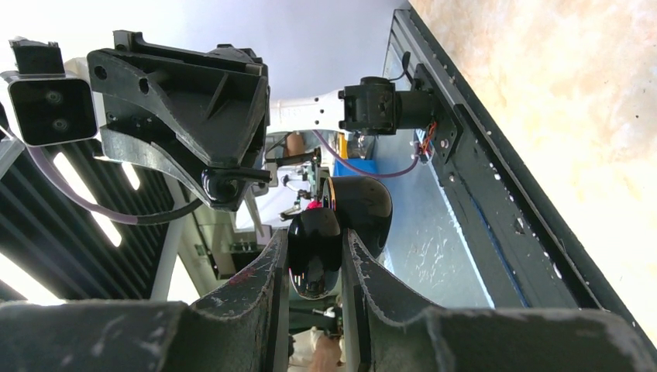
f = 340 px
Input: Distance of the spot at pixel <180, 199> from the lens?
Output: I'd say 4886 mm.
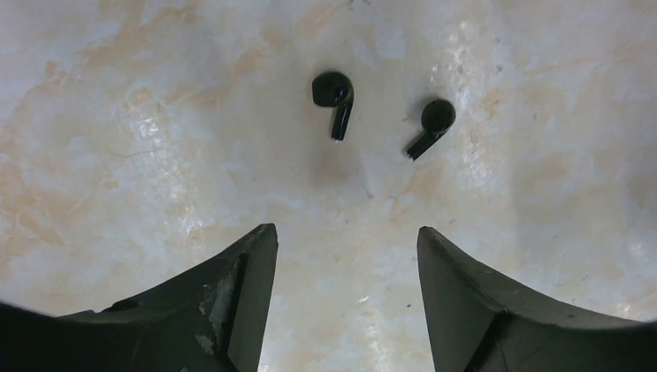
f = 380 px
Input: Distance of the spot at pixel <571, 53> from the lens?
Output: I'd say 167 mm.
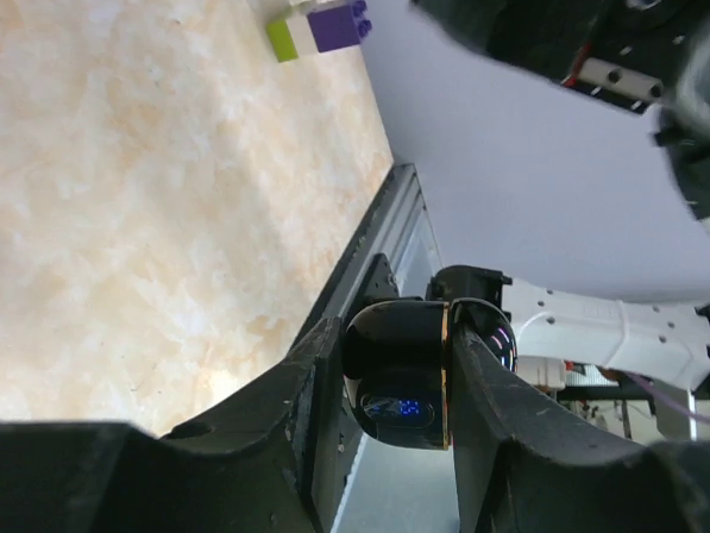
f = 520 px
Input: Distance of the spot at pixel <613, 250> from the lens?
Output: I'd say 756 mm.
